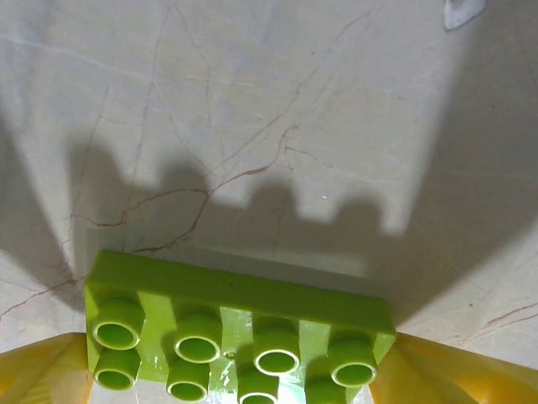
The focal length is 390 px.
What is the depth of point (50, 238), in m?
0.08
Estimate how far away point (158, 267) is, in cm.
8.0
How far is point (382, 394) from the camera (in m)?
0.09
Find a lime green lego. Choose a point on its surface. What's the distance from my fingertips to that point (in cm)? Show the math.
Where the fingertips would meet: at (229, 354), depth: about 9.3 cm
Lime green lego: at (197, 330), depth: about 7.6 cm
Ahead = object depth - fingertip depth = 7.6 - 9.3 = -1.7 cm
Right of the fingertips: about -0.6 cm
Down from the fingertips: about -1.1 cm
Total distance = sqrt(ahead^2 + right^2 + down^2) = sqrt((-1.7)^2 + (-0.6)^2 + (-1.1)^2) = 2.1 cm
